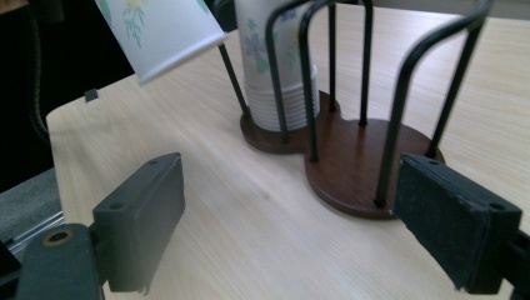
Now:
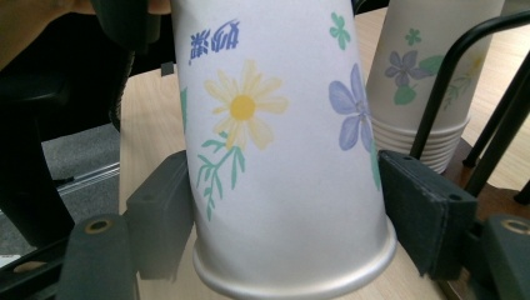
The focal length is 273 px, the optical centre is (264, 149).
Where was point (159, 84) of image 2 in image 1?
[85, 109]
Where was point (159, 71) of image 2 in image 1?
[83, 99]
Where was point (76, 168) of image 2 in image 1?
[15, 228]
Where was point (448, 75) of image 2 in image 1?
[270, 43]
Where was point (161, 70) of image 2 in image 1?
[85, 97]
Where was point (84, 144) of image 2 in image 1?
[19, 201]
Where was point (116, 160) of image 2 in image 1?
[61, 208]
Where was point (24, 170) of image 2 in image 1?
out of view
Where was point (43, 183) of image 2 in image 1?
out of view
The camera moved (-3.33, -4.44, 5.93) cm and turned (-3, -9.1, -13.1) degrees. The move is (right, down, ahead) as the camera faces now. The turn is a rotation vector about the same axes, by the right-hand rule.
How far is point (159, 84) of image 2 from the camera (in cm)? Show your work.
In image 1: (85, 109)
Lens distortion: small
With the camera's turn undone = (85, 109) rotated by (3, 9.1, 13.1) degrees = (153, 66)
Parallax in y = 66 - 84 = -18 px
Pixels from centre = 66 - 149 = -83 px
Depth = (focal length * move down - pixels from centre * move ahead) / parallax = (273 * (-4.44) - (-83) * 5.93) / (-18) = (-1212.12 - (-492.19)) / (-18) = -719.93 / (-18) = 40.0 cm
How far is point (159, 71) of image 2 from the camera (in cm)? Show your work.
In image 1: (83, 99)
Lens distortion: small
With the camera's turn undone = (83, 99) rotated by (3, 9.1, 13.1) degrees = (154, 56)
Parallax in y = 56 - 71 = -15 px
Pixels from centre = 56 - 149 = -93 px
Depth = (focal length * move down - pixels from centre * move ahead) / parallax = (273 * (-4.44) - (-93) * 5.93) / (-15) = (-1212.12 - (-551.49)) / (-15) = -660.63 / (-15) = 44.0 cm
